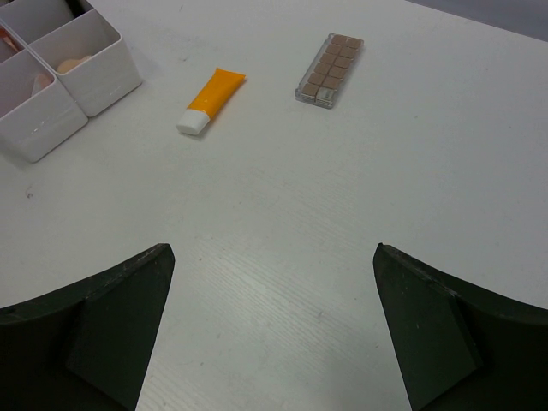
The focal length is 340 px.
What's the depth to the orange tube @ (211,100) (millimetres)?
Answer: 421 millimetres.
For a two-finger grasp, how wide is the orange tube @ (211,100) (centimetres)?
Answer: 3.7 centimetres.
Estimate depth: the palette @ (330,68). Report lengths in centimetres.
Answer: 44.2 centimetres.
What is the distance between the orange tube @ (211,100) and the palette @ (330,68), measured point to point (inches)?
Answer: 6.3 inches.
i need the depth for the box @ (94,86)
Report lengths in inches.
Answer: 16.5 inches.
